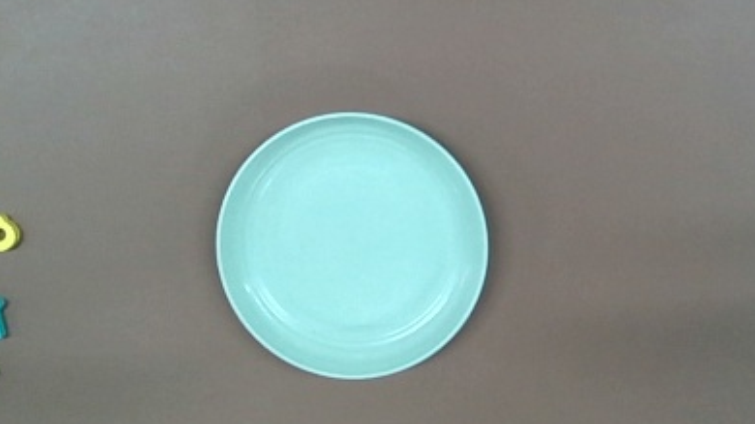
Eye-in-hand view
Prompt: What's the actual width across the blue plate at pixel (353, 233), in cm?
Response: 20cm

